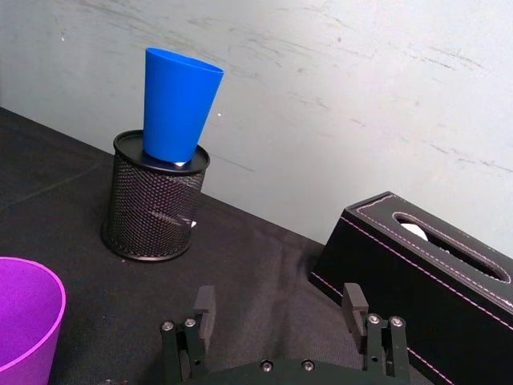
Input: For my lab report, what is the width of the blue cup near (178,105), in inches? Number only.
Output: 2.0
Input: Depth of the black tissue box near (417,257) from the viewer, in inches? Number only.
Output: 10.4
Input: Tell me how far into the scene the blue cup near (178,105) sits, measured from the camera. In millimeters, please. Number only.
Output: 239
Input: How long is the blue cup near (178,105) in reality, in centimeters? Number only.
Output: 9.3
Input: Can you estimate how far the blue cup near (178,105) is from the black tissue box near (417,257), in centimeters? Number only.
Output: 23.0
